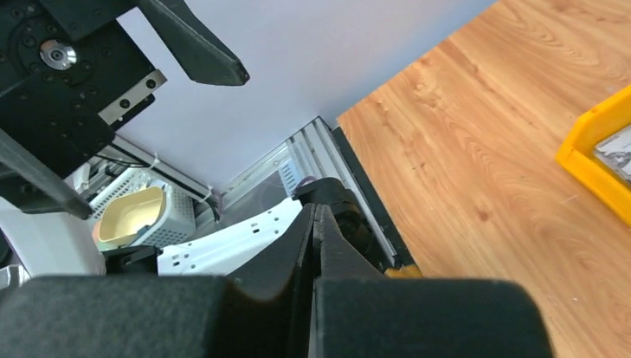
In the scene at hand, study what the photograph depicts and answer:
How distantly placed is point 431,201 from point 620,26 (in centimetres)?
37.9

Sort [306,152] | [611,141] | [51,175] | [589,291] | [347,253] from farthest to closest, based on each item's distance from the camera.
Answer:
[306,152] → [611,141] → [589,291] → [51,175] → [347,253]

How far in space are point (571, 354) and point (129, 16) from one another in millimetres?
707

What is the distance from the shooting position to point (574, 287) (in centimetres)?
41.1

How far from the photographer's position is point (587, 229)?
1.410 feet

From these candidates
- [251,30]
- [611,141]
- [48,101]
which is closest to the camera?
[48,101]

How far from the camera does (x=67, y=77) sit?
20.5cm

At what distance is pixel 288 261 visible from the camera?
89 millimetres

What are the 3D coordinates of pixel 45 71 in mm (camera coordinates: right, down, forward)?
(-141, -56, 197)

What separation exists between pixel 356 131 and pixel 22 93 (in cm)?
57.1

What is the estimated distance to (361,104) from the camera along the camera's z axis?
29.12 inches

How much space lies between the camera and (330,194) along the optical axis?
1.603 ft

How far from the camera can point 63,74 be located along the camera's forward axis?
203mm

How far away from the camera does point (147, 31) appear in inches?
22.32

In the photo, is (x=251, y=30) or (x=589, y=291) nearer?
(x=589, y=291)

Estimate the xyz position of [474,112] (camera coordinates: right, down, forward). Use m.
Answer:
(0.259, -0.108, 0.587)

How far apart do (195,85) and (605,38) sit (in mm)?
656

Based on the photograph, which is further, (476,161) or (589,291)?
(476,161)

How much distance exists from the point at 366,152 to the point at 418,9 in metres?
0.284

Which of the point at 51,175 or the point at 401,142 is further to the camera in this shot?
the point at 401,142

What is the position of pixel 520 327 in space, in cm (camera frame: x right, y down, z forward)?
(1.7, 1.3, 3.1)

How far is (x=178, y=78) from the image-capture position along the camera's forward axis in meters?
0.638

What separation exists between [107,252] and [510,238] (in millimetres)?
517
